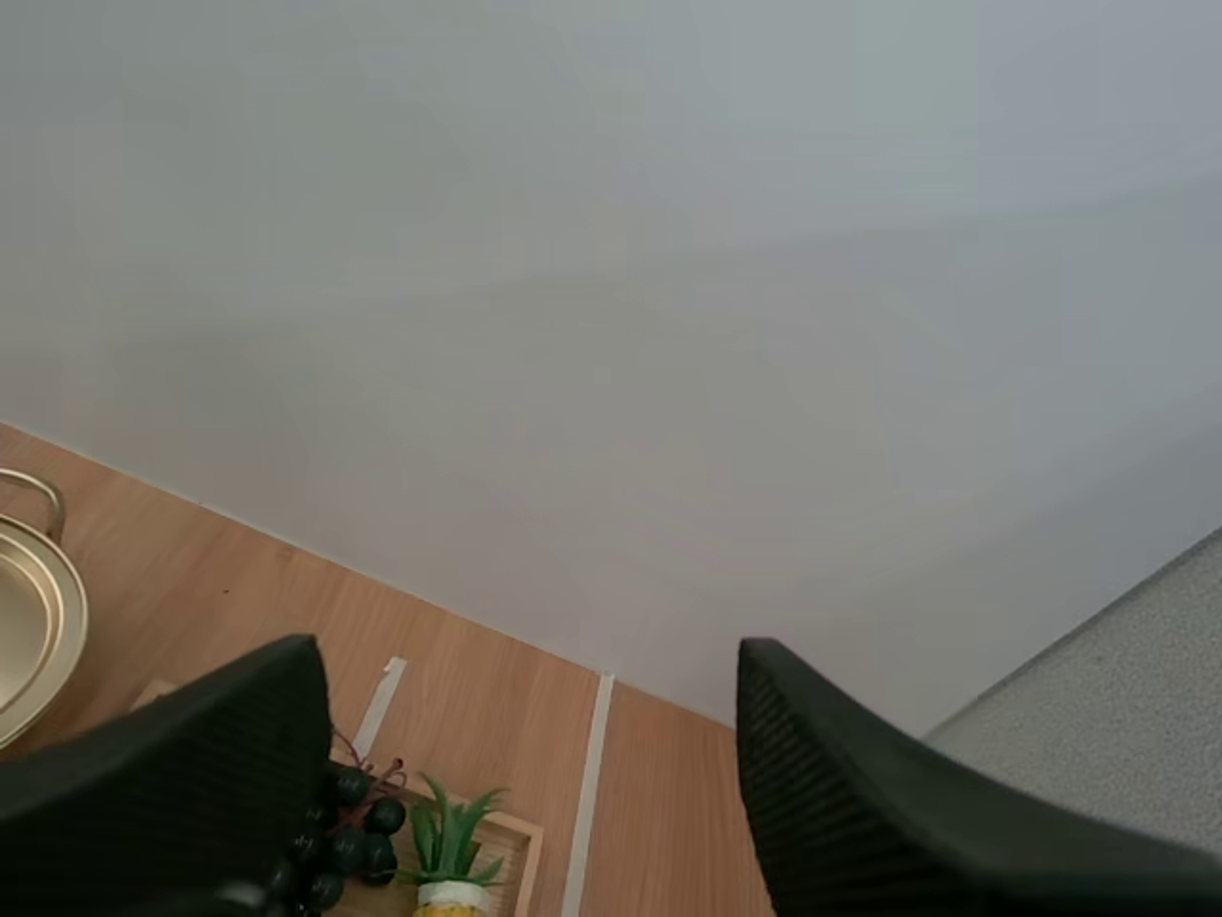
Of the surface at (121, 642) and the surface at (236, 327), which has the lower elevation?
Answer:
the surface at (121, 642)
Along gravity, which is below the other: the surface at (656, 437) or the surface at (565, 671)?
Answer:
the surface at (565, 671)
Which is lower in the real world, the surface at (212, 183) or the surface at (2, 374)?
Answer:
the surface at (2, 374)
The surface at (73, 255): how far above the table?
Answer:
approximately 17.3 cm
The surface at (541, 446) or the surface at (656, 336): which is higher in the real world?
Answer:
the surface at (656, 336)
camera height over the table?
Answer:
approximately 49.1 cm
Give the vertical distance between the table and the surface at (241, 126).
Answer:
approximately 30.0 cm
